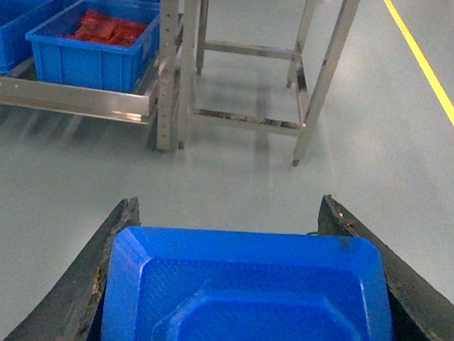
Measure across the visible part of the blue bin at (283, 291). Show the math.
Actual span ≈ 4.5 cm
Edge pixels: (104, 291), (388, 291)
Span in pixels = 388 - 104 = 284 px
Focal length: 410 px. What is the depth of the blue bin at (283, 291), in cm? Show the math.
Depth = focal length · actual span / span in pixels = 410 · 4.5 / 284 = 6.5 cm
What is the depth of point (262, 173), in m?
1.578
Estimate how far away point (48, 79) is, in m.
1.330
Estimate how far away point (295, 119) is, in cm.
186.1
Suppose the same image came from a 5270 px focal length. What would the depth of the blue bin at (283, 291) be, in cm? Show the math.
Depth = focal length · actual span / span in pixels = 5270 · 4.5 / 284 = 83.5 cm
